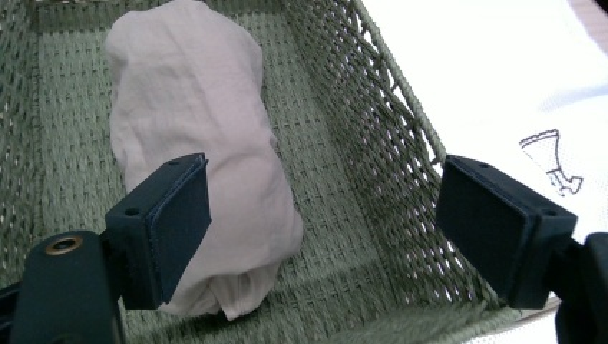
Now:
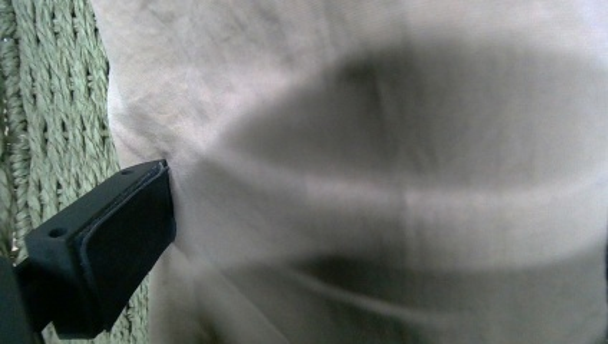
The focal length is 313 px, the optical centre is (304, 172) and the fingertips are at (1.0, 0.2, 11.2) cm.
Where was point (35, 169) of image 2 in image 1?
[47, 183]
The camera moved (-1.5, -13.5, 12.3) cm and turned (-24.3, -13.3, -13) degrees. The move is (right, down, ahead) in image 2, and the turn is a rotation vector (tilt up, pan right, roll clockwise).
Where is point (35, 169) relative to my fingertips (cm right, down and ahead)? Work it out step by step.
In image 1: (47, 183)
Lens distortion: small
Without the rotation = (47, 183) rotated by (24.3, 13.3, 13) degrees = (149, 3)
Disparity in y = 3 − 169 = -166 px
Pixels from centre = 3 − 172 = -169 px
Depth = (focal length × move down − pixels from centre × move ahead) / disparity = (313 × (-13.5) − (-169) × 12.3) / (-166) = (-4225.5 − (-2078.7)) / (-166) = -2146.8 / (-166) = 12.9 cm
Right of the camera = (x − centre x) × depth / focal length = (35 − 304) × 12.9 / 313 = -11.1 cm
Down from the camera = (y − centre y) × depth / focal length = (169 − 172) × 12.9 / 313 = -0.1 cm
From the fingertips = (right, down, depth) − fingertips = (-11.1, -0.1, 12.9) − (1.0, 0.2, 11.2) = (-12.1, -0.3, 1.7) cm
Is that point where the fingertips would close? no
